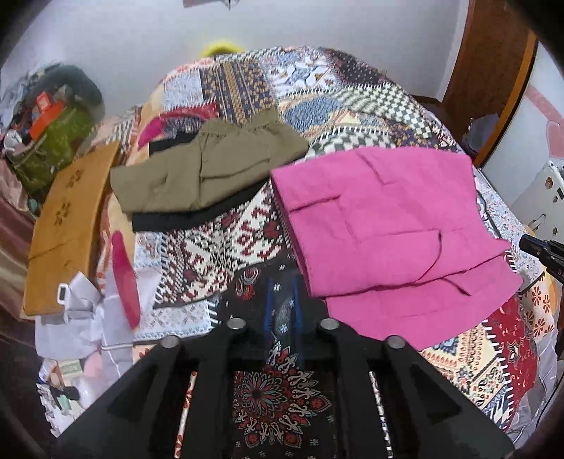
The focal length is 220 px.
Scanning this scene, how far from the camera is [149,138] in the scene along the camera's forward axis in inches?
16.41

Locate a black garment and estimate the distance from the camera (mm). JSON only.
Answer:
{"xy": [197, 215], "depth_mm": 318}

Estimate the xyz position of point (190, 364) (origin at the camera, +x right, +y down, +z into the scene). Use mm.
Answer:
(-32, 47, 58)

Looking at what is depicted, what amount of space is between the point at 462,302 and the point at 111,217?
501 millimetres

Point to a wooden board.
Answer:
(67, 226)

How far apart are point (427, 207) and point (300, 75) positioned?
52.6 cm

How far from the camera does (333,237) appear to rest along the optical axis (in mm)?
173

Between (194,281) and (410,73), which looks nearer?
(194,281)

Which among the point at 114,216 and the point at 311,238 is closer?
the point at 311,238

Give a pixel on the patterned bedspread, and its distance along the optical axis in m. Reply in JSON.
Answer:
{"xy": [226, 254], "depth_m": 0.240}

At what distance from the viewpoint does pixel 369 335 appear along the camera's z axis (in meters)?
0.129

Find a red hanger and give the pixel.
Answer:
(125, 279)

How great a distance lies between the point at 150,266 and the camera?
269mm

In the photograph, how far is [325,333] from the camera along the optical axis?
0.230 feet

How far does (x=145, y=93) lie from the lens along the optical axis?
1010 millimetres

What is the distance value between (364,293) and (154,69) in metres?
1.545

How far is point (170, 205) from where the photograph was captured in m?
0.301

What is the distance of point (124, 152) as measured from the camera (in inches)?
21.93

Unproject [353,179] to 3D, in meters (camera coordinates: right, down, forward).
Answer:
(0.068, -0.046, 0.199)

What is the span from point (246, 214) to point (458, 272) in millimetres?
248
